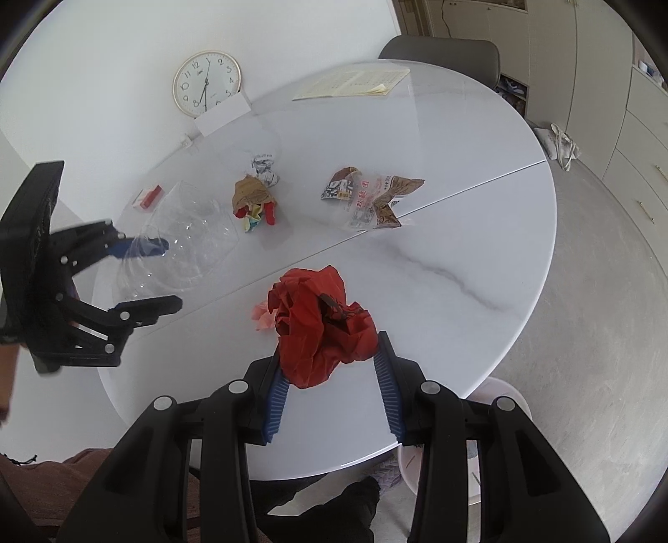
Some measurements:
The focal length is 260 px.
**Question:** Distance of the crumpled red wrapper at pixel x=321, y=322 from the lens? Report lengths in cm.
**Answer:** 9.2cm

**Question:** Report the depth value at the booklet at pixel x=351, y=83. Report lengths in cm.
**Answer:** 59.1cm

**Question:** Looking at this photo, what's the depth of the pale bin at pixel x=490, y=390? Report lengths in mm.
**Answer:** 404mm

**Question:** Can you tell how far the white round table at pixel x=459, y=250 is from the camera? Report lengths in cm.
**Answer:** 26.6cm

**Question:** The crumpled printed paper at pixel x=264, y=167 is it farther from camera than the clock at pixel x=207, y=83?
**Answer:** no

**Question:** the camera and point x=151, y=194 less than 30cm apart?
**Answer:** no

